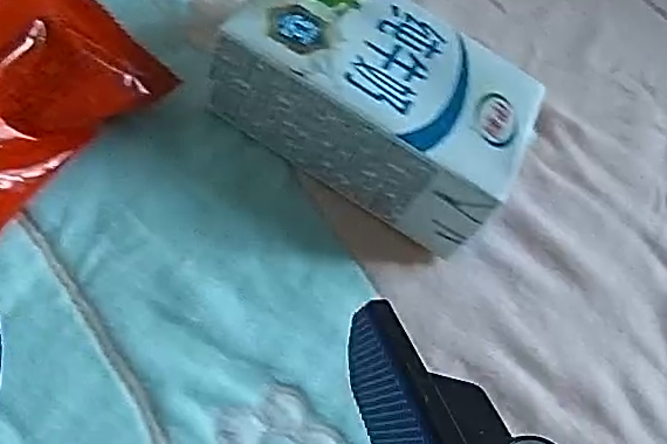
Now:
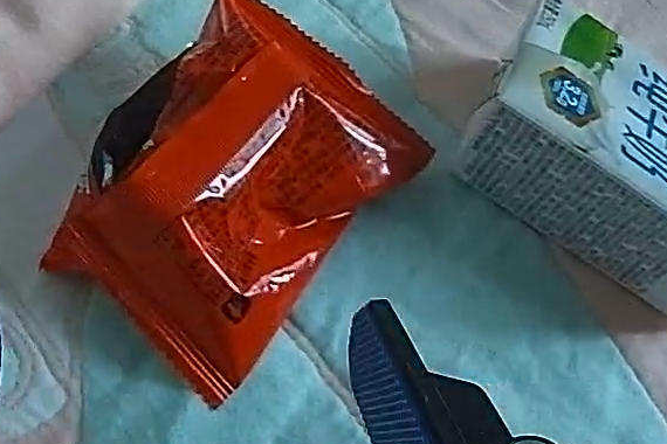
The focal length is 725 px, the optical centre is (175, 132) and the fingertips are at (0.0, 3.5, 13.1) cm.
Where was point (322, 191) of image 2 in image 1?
[56, 106]
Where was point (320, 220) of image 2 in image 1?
[57, 132]
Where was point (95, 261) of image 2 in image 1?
out of view
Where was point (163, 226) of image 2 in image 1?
out of view
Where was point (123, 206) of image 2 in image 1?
out of view
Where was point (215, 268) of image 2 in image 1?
out of view
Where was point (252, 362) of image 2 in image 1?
out of view
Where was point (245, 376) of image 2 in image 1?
out of view
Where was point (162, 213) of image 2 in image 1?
out of view
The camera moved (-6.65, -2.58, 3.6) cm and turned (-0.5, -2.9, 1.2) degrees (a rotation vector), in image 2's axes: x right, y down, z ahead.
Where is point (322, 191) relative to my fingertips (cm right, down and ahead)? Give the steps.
In image 1: (56, 106)
Lens distortion: small
Corrected for the turn = (56, 106) rotated by (0.5, 2.9, -1.2) degrees = (93, 102)
Disparity in x = 93 - 322 = -229 px
Pixels from centre = 93 - 175 = -82 px
Depth = (focal length × move right - pixels from centre × move ahead) / disparity = (725 × (-6.65) - (-82) × 3.6) / (-229) = (-4821.25 - (-295.2)) / (-229) = -4526.05 / (-229) = 19.8 cm
Right of the camera = (x - centre x) × depth / focal length = (322 - 175) × 19.8 / 725 = 4.0 cm
Down from the camera = (y - centre y) × depth / focal length = (191 - 132) × 19.8 / 725 = 1.6 cm
Offset = (right, down, depth) - fingertips = (4.0, 1.6, 19.8) - (0.0, 3.5, 13.1) = (4.0, -1.9, 6.7) cm
Would closing now pinch that exact spot? no
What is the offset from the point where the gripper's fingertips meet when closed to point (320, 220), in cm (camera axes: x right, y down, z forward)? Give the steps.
In image 1: (57, 132)
Lens distortion: small
Corrected for the turn = (57, 132) rotated by (0.5, 2.9, -1.2) degrees = (94, 128)
Disparity in x = 94 - 320 = -226 px
Pixels from centre = 94 - 175 = -81 px
Depth = (focal length × move right - pixels from centre × move ahead) / disparity = (725 × (-6.65) - (-81) × 3.6) / (-226) = (-4821.25 - (-291.6)) / (-226) = -4529.65 / (-226) = 20.0 cm
Right of the camera = (x - centre x) × depth / focal length = (320 - 175) × 20.0 / 725 = 4.0 cm
Down from the camera = (y - centre y) × depth / focal length = (220 - 132) × 20.0 / 725 = 2.4 cm
Offset = (right, down, depth) - fingertips = (4.0, 2.4, 20.0) - (0.0, 3.5, 13.1) = (4.0, -1.1, 6.9) cm
Would closing now pinch that exact spot? no
